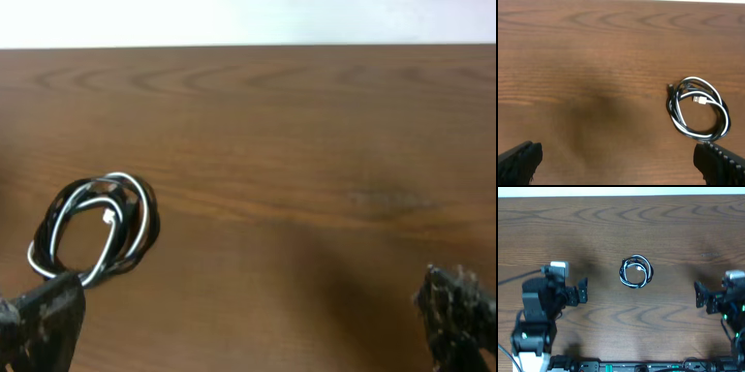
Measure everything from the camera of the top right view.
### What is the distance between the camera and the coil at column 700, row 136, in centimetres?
31.7

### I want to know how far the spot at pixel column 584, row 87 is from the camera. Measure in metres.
0.355

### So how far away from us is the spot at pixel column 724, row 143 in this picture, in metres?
0.334

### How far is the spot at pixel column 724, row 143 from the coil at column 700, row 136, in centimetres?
6.1

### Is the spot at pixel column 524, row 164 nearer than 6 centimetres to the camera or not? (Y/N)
N

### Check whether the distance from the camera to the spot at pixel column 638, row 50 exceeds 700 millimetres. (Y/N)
N

